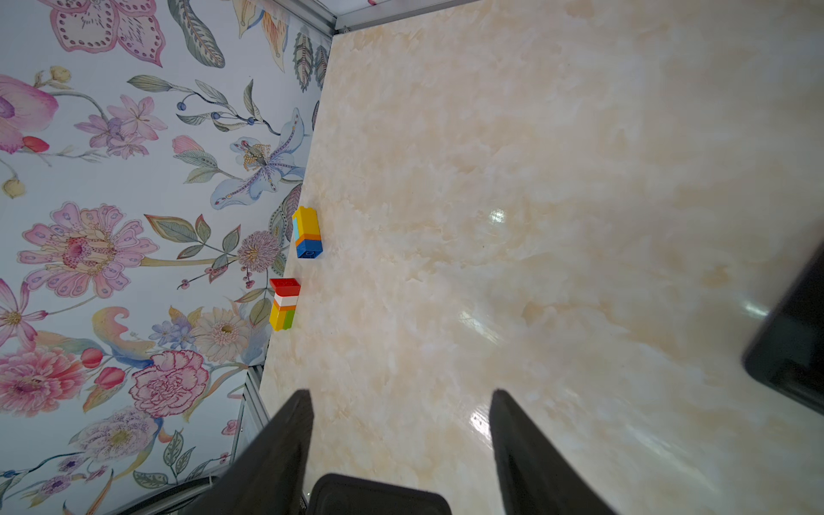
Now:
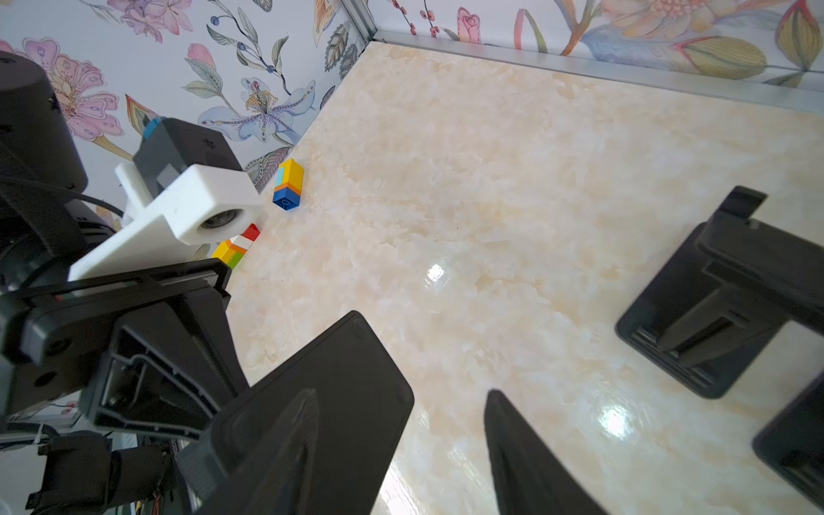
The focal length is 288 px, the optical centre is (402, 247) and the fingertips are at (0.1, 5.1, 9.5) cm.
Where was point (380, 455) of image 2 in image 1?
out of view
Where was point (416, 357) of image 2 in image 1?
[477, 410]
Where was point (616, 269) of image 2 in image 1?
[725, 270]
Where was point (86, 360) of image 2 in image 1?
out of view
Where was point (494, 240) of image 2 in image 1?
[531, 254]
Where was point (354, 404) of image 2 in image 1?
out of view
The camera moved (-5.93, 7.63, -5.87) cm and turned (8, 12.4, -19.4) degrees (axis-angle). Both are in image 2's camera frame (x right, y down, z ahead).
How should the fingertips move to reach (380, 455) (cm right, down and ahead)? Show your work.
In image 1: out of view, so can't triangulate
Estimated depth ≈ 13.6 cm
Right of the camera ≈ -1.0 cm
Down from the camera ≈ 9.2 cm
From the fingertips = (right, down, depth) - fingertips = (-1.0, 9.2, 13.6) - (0.1, 5.1, 9.5) = (-1.1, 4.1, 4.1) cm
Between the fingers? no
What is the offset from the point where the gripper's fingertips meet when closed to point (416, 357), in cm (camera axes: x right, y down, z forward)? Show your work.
In image 1: (477, 410)
Lens distortion: small
With the camera's turn undone = (477, 410) rotated by (-8, -12.4, 19.4) degrees = (348, 472)
Disparity in y = 472 - 357 = 115 px
Pixels from centre = 472 - 247 = 225 px
Depth = (focal length · move down - pixels from centre · move ahead) / disparity = (288 · 7.63 - 225 · (-5.87)) / 115 = (2197.44 - (-1320.75)) / 115 = 3518.19 / 115 = 30.6 cm
Right of the camera ≈ 1.5 cm
Down from the camera ≈ 10.9 cm
From the fingertips = (right, down, depth) - fingertips = (1.5, 10.9, 30.6) - (0.1, 5.1, 9.5) = (1.4, 5.8, 21.1) cm
Between the fingers? no
